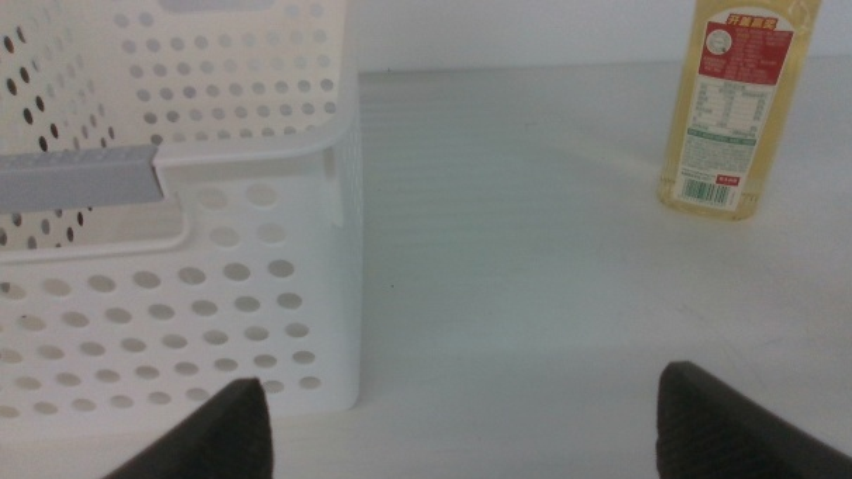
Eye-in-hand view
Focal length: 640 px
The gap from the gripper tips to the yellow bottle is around 298 millimetres.
